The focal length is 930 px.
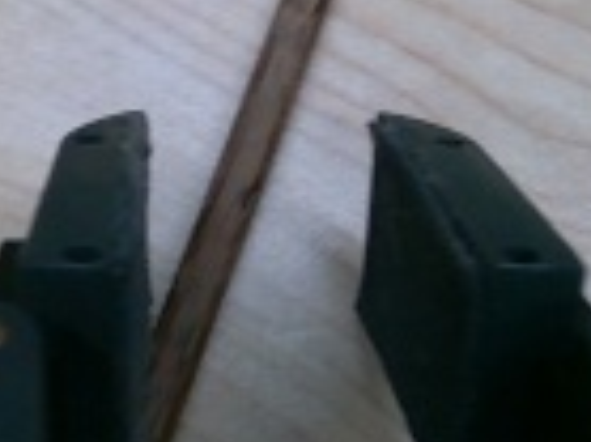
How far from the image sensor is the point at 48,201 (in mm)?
78

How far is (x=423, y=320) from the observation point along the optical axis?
0.083m

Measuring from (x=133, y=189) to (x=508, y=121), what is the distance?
0.199ft

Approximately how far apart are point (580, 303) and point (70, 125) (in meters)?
0.069

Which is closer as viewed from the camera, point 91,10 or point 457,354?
point 457,354

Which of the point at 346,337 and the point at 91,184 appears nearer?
the point at 91,184

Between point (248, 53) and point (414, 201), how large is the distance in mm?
49

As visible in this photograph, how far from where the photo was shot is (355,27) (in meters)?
0.129

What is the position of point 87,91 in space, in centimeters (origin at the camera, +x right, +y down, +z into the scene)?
(-2.8, -1.7, 12.0)

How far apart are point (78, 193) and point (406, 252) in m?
0.030

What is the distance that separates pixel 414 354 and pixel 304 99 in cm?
4.8

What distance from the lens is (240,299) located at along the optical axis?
11.1 centimetres

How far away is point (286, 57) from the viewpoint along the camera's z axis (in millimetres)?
125

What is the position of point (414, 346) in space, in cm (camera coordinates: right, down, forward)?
(1.0, 1.1, 8.5)

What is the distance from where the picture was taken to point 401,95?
0.410 feet

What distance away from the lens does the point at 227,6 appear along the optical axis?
0.419 ft

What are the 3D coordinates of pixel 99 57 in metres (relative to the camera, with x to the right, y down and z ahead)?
(-0.027, -0.022, 0.122)

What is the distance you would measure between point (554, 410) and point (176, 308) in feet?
0.158

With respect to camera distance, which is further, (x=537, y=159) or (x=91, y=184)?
(x=537, y=159)

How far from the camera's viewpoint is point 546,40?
13.1 cm

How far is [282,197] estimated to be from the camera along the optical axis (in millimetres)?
117
